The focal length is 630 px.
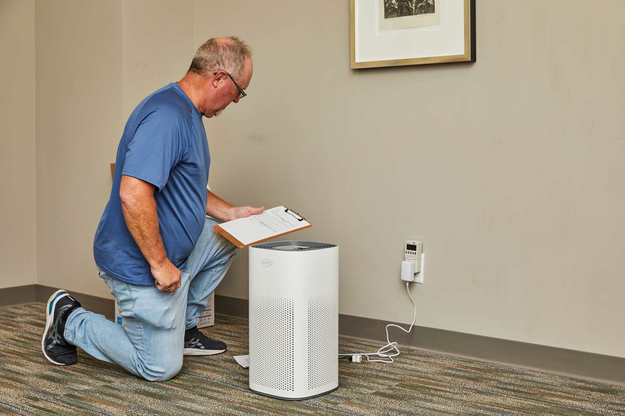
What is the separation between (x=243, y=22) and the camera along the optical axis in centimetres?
305

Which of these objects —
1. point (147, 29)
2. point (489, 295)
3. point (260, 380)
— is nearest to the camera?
point (260, 380)

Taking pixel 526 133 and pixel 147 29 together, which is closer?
pixel 526 133

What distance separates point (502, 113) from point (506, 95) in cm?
7

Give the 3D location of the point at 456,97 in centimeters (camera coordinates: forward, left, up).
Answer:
(244, -55, 42)

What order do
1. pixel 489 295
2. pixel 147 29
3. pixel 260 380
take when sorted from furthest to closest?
pixel 147 29, pixel 489 295, pixel 260 380

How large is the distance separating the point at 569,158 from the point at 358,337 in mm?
1138

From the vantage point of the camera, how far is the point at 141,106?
2.03 m

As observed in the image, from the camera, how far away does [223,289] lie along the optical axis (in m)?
3.19

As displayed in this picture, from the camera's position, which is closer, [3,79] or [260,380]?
[260,380]

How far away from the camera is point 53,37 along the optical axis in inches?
131

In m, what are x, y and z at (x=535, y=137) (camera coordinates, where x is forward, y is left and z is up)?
(2.28, -0.80, 0.26)

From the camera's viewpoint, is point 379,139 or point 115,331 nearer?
point 115,331

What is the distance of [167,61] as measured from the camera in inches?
123

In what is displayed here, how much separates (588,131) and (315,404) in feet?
4.26

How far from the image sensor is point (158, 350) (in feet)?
6.91

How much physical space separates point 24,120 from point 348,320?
82.4 inches

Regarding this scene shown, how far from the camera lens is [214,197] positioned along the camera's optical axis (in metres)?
2.54

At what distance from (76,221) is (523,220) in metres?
2.22

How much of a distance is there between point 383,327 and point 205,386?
878 mm

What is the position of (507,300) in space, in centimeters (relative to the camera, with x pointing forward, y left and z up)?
(236, -73, -34)

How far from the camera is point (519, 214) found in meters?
2.32

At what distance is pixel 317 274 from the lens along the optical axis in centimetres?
196
